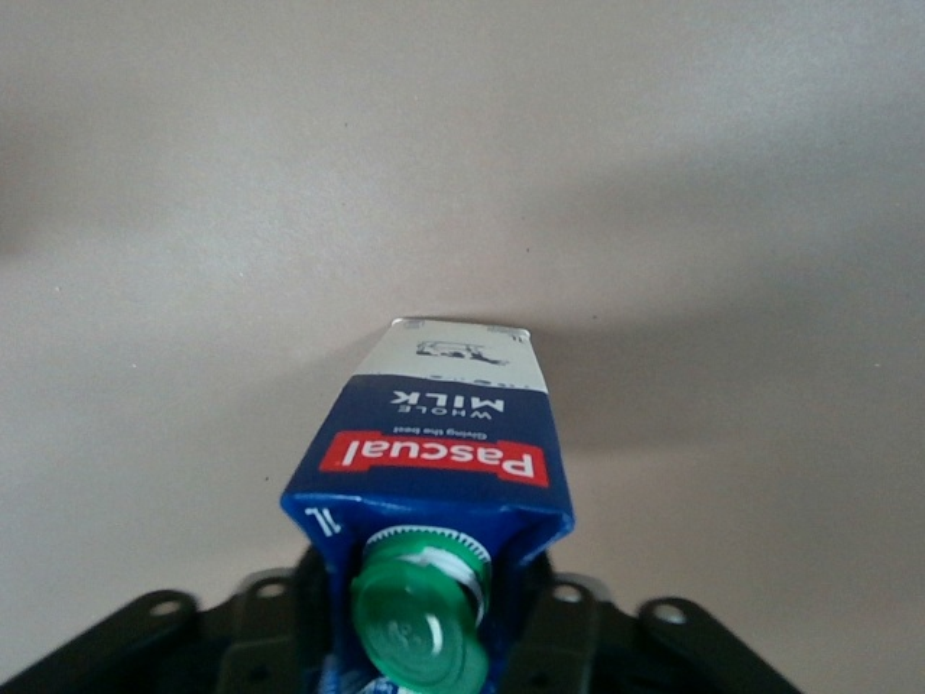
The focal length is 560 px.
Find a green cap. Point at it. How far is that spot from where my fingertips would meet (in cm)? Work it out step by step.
Where the fingertips would meet: pixel (431, 565), depth ≈ 16.4 cm
Green cap: pixel (419, 592), depth ≈ 11.7 cm
Ahead = object depth − fingertip depth = 11.7 − 16.4 = -4.7 cm
Right of the fingertips ≈ 0.0 cm
Down from the fingertips ≈ -1.2 cm
Total distance = √(ahead² + right² + down²) = √((-4.7)² + 0.0² + (-1.2)²) = 4.9 cm
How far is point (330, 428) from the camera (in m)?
0.153
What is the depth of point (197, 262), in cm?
30.6
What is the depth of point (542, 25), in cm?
26.8
